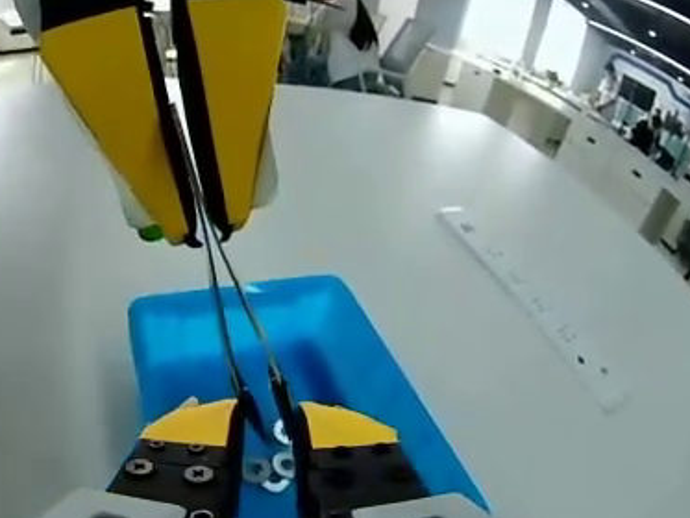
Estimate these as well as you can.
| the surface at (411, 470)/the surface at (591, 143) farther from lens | The surface at (591, 143) |
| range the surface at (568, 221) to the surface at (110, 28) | 0.682 m |
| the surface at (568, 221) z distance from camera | 0.586 m |
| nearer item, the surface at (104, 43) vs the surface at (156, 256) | The surface at (104, 43) |
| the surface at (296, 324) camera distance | 0.239 m |
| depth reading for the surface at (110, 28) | 0.055 m |
